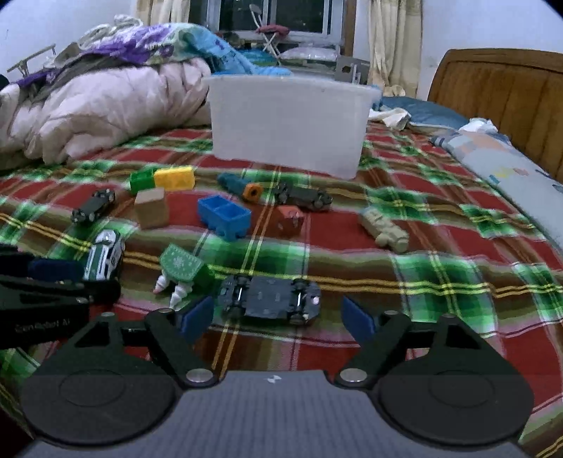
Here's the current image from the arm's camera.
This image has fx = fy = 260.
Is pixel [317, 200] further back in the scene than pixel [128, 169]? no
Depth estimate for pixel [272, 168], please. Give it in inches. 14.8
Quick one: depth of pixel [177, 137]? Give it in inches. 20.8
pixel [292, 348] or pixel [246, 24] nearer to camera pixel [292, 348]
